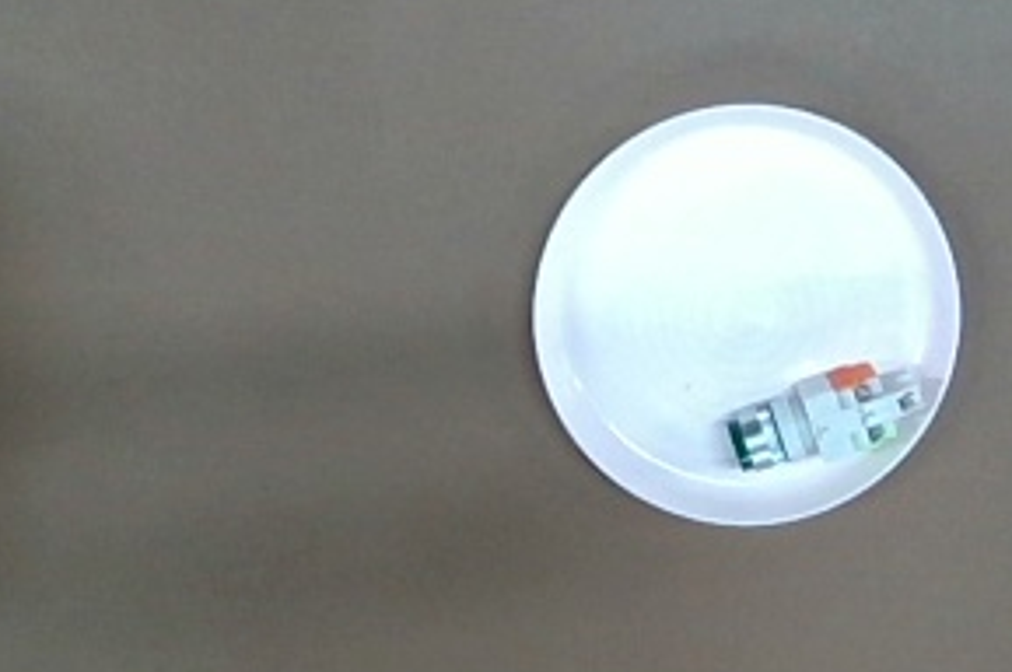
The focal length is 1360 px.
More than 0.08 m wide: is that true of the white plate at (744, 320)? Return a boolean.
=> true
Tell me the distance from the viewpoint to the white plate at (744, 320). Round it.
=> 0.60 m
